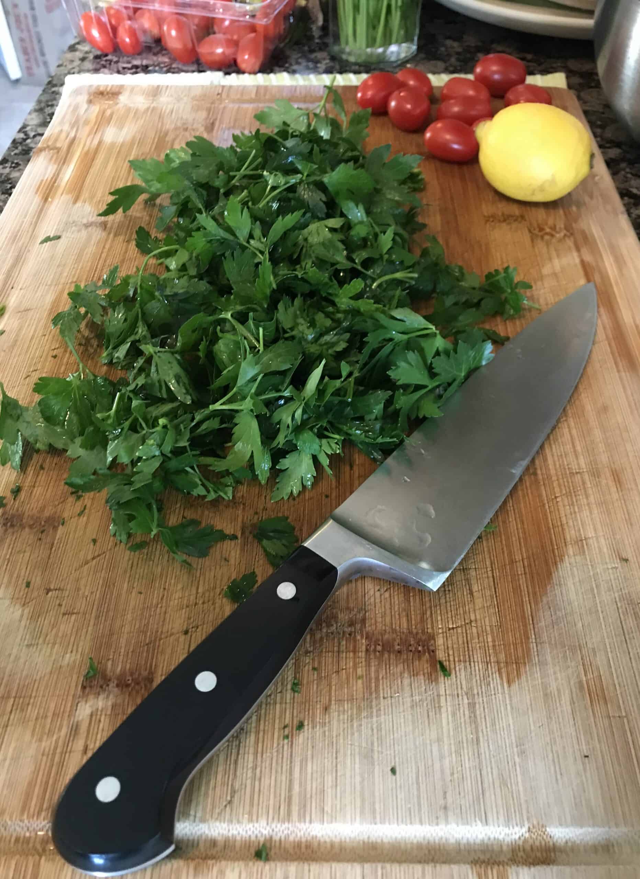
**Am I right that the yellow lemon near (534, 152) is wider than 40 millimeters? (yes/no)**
Yes

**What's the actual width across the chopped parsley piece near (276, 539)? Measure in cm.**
That'd be about 1.9 centimeters.

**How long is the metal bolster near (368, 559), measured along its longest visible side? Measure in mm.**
close to 56 millimeters

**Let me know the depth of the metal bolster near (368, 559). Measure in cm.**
I'd say 31.9 centimeters.

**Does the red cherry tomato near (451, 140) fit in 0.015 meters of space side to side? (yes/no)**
No

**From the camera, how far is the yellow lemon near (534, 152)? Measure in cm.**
Somewhere near 43.2 centimeters.

